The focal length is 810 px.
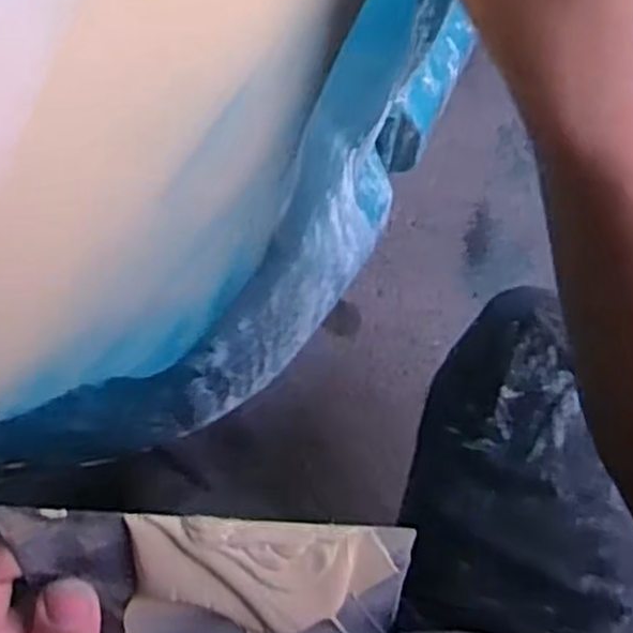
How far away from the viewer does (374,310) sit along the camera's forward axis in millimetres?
1114

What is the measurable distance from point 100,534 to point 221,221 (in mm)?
124

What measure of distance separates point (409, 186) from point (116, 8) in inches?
40.72

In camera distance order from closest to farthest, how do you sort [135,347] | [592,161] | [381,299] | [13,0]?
[13,0]
[592,161]
[135,347]
[381,299]

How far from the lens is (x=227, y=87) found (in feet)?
0.825

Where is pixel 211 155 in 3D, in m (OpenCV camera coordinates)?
(-0.036, -0.054, 0.273)

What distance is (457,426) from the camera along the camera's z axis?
2.409ft

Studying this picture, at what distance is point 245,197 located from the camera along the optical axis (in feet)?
1.070

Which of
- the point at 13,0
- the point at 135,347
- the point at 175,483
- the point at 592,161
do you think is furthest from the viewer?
the point at 175,483

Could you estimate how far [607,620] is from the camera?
61.1 centimetres

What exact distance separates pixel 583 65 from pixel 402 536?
0.174 meters

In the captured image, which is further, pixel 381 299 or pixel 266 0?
pixel 381 299

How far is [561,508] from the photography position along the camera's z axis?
671mm

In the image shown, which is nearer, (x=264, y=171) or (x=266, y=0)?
(x=266, y=0)

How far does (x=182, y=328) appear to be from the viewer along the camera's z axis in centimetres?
35.5

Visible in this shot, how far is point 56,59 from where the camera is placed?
179mm

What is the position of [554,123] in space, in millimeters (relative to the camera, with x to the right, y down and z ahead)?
(82, -67, 278)

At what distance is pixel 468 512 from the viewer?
702mm

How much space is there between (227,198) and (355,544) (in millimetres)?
137

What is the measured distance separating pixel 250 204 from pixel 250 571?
147 millimetres

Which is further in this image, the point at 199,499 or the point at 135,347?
the point at 199,499

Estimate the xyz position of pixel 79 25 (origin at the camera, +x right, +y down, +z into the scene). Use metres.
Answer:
(-0.053, -0.066, 0.181)

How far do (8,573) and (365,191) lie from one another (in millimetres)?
460
